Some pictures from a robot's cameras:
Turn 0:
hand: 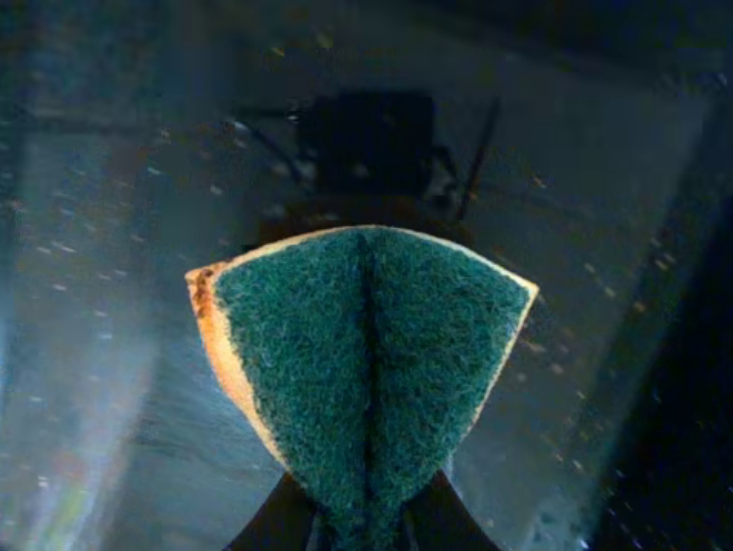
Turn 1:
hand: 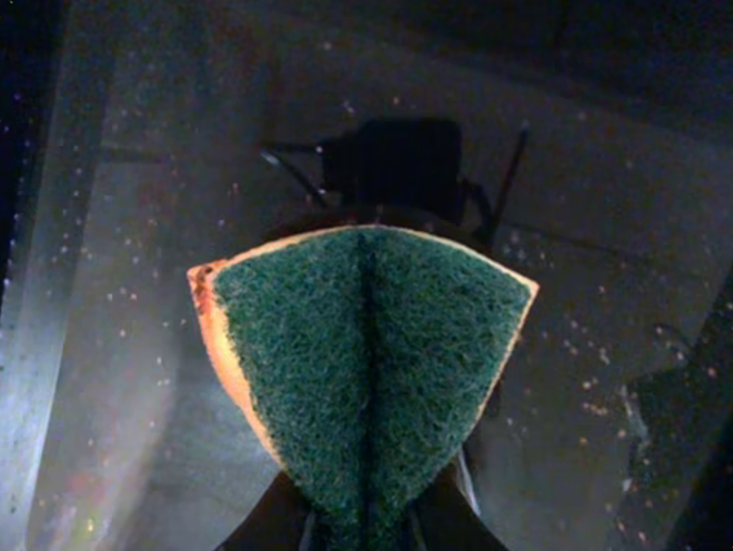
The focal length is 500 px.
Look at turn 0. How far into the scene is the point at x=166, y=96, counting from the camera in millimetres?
106
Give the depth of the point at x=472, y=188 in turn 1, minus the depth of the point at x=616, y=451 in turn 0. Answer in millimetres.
-22
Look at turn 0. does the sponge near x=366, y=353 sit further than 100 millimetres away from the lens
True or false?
false
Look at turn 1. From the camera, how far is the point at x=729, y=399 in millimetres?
116
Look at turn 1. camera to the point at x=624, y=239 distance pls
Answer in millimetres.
110
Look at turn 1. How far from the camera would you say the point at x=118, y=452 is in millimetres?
124
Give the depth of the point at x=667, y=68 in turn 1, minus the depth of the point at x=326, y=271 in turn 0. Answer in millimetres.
24
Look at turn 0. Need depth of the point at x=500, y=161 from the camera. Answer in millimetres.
111
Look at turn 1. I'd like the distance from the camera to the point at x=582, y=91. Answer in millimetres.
104
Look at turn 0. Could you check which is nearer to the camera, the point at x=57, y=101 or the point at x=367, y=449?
point at x=367, y=449
